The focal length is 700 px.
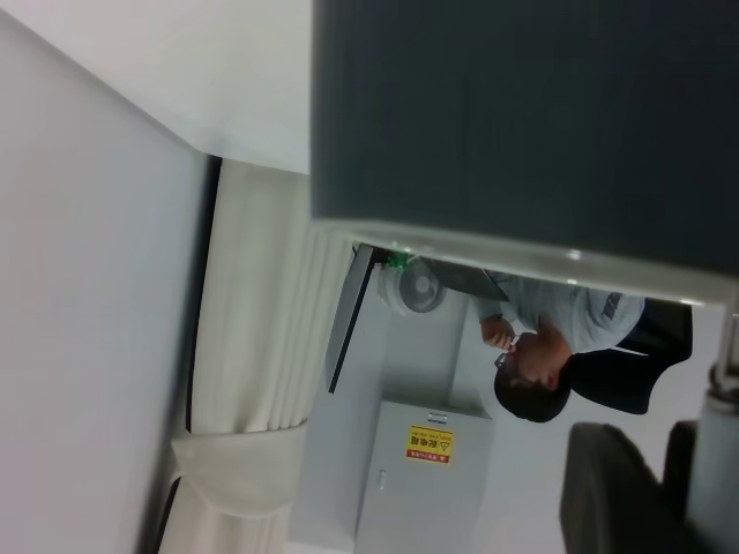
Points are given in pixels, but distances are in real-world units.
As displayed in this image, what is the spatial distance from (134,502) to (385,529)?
2.57 meters

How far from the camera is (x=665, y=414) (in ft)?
7.90

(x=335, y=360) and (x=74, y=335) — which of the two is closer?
(x=74, y=335)

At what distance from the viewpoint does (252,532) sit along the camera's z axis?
2.878 ft

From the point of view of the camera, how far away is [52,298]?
50.0cm

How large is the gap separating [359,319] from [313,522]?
0.97 metres

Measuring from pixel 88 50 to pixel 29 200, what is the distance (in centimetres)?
10.0

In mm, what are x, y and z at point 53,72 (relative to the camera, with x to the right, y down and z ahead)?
(-189, -129, 433)

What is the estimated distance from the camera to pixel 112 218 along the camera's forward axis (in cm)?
57.7

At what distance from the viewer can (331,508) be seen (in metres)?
3.25

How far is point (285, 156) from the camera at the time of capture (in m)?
0.69

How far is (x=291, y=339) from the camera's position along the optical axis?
0.88 metres

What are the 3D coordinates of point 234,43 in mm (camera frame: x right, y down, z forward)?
(-63, -117, 344)

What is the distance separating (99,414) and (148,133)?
0.26 m

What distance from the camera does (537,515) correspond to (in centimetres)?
312.8

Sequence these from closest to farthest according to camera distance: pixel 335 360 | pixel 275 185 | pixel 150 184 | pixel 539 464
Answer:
pixel 150 184
pixel 275 185
pixel 335 360
pixel 539 464

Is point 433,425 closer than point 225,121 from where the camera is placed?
No

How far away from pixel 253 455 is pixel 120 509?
167mm

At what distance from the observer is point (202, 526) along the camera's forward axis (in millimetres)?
865

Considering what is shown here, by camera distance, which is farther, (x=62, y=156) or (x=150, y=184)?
(x=150, y=184)

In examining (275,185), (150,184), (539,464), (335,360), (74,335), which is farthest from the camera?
(539,464)

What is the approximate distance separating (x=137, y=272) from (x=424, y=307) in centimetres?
238.0

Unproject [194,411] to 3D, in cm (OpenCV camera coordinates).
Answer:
(-20.9, 15.9, 87.3)
